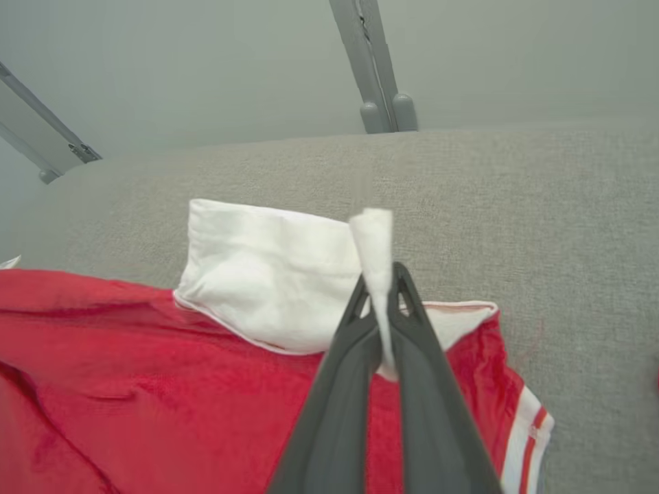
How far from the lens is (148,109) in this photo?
0.91m

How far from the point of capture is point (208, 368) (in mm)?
223

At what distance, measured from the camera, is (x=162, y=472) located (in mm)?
195

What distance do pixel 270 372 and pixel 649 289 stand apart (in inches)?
8.71

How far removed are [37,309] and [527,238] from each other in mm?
345

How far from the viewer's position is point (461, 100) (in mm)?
592

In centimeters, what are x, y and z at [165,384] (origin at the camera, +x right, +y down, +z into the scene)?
(-10.3, 8.8, 22.8)

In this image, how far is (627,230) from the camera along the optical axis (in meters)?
0.19

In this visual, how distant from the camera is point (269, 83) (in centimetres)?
71.2

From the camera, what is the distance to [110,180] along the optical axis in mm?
507

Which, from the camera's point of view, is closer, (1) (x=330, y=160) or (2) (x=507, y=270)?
(2) (x=507, y=270)

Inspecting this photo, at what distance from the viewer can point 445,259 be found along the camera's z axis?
0.725ft

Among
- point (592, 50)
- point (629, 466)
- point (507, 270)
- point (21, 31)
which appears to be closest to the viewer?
point (629, 466)

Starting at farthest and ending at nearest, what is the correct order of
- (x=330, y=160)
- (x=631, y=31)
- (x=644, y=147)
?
(x=631, y=31), (x=330, y=160), (x=644, y=147)

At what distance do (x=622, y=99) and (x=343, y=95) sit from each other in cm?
47.8

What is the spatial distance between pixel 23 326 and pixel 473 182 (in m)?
0.36

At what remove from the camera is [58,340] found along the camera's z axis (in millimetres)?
261

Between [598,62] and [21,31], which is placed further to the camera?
[21,31]

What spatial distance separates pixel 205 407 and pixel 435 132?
29.8 cm

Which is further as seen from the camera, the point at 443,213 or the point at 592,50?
the point at 592,50

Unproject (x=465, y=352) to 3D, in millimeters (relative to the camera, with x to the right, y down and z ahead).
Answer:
(72, 56, 173)

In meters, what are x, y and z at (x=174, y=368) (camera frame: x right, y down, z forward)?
(-0.099, 0.079, 0.232)

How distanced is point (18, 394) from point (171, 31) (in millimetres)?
691
